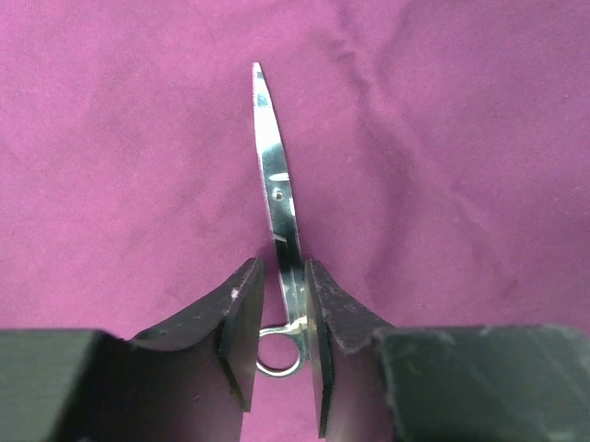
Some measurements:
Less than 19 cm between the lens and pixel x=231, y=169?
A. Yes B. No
A
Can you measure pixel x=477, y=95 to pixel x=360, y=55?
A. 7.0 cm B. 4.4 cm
B
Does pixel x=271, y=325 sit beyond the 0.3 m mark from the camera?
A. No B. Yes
A
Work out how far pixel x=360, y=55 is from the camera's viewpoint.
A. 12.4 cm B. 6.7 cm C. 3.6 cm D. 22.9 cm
A
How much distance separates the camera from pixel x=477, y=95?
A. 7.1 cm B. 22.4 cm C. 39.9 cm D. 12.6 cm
D
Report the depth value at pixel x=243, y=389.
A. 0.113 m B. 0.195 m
A
